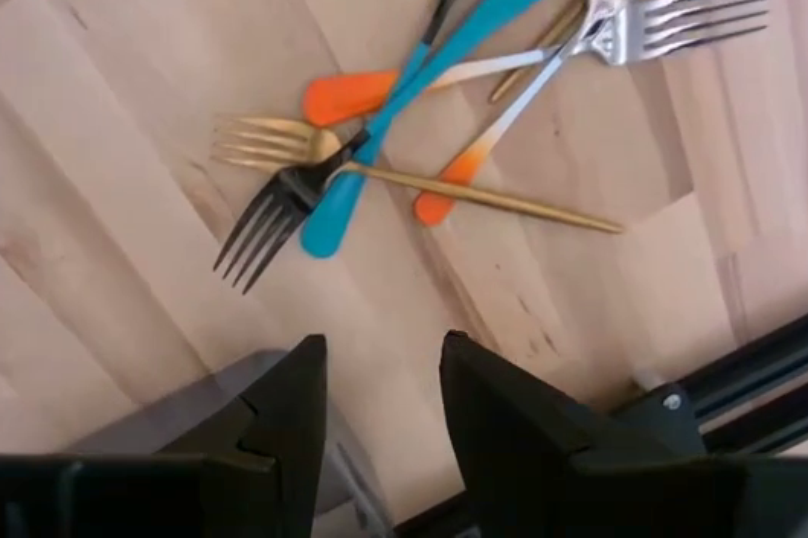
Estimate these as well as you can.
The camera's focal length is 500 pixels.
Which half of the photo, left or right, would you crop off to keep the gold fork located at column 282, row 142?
right

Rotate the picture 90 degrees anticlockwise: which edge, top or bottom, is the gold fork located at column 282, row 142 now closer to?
bottom

